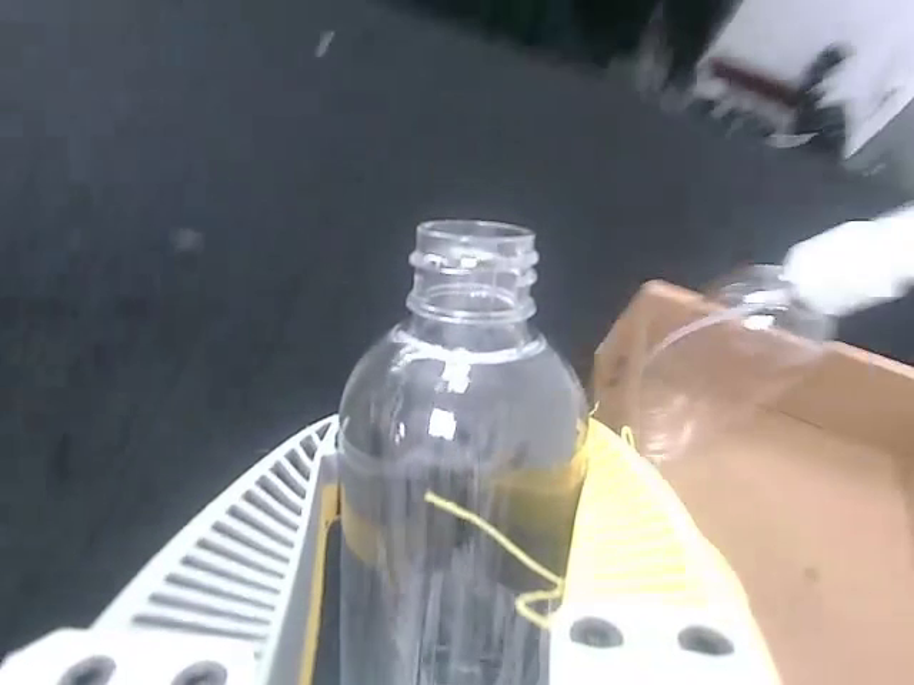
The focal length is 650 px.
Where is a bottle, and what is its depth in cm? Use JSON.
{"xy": [461, 410], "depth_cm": 10.3}
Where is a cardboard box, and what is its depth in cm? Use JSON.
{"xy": [801, 493], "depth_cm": 28.6}
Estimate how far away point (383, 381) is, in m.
0.109
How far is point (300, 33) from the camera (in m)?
0.408
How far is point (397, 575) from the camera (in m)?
0.110
